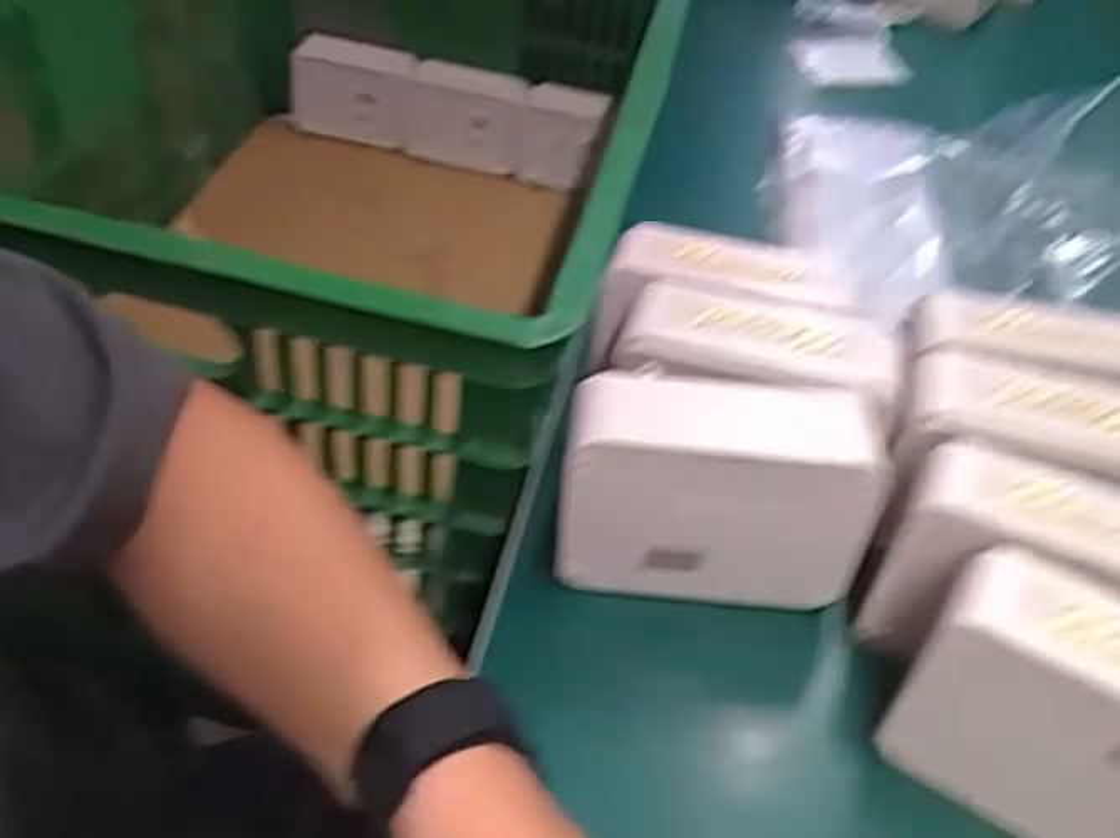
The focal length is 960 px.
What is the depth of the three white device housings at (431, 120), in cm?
105.5
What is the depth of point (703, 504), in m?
0.395
